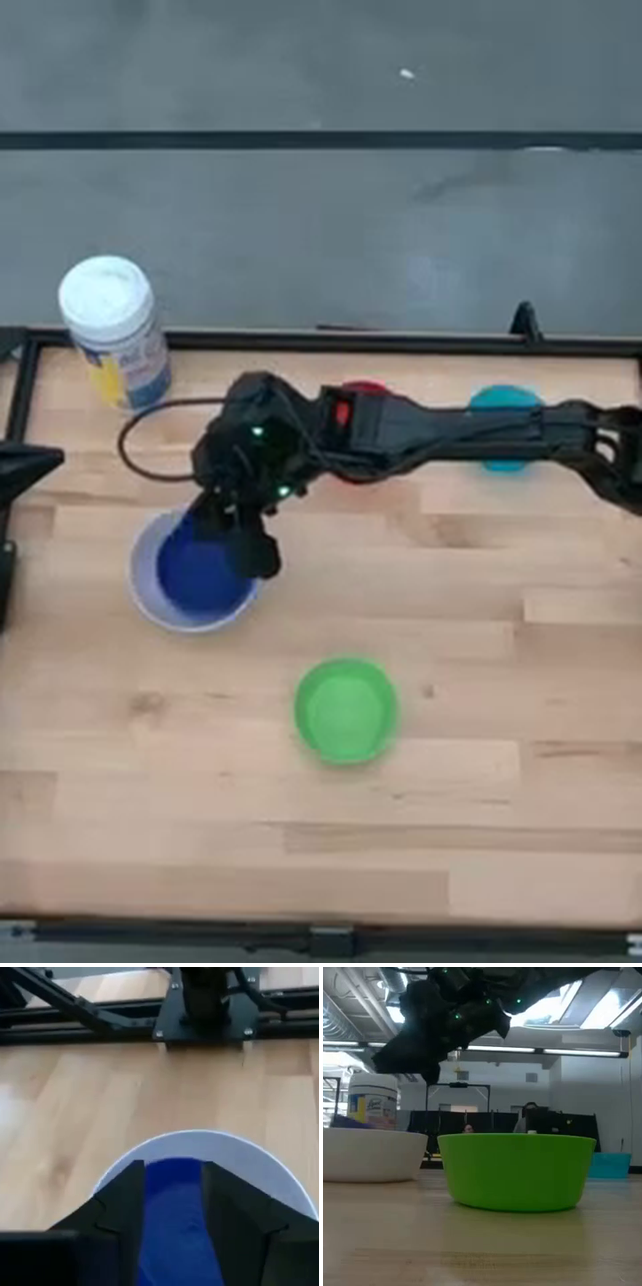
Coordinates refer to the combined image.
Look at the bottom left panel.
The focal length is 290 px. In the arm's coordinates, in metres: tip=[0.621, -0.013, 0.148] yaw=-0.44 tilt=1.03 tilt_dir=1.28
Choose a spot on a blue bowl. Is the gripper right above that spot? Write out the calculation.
Blue bowl: pixel (171, 1211)
Going straight down, the gripper lands at: (205, 1262)
Gap right in the image ≈ -0.020 m
Gap up in the image ≈ 0.031 m
Image right, in the arm's axes = (cos(yaw), sin(yaw)) = (cos(-0.44), sin(-0.44)) = (0.905, -0.426)
Image up, in the arm's axes = (-sin(yaw), cos(yaw)) = (0.426, 0.905)
Move = gap right × image right + gap up × image up = -0.020 × (0.905, -0.426) + 0.031 × (0.426, 0.905) = (-0.005, 0.037) m
New position = tip + move = (0.621, -0.013) + (-0.005, 0.037) = (0.616, 0.024) m
Length of the move = √((-0.005)² + 0.037²) = 0.037 m
Lined up (within 0.02 m)? 0.037 ≥ 0.02, so no
